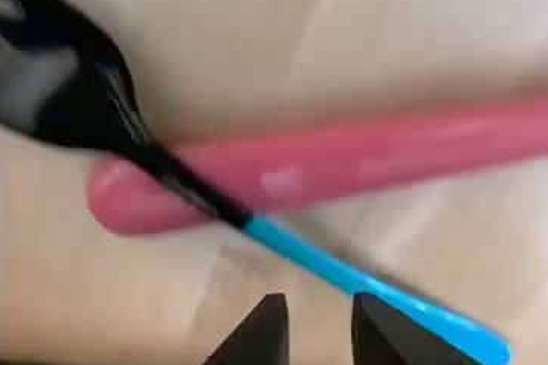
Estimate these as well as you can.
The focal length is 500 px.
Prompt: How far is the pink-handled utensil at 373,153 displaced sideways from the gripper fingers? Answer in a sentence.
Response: Lining my fingers up with the pink-handled utensil at 373,153 takes a sideways move of 0.4 inches to the right.

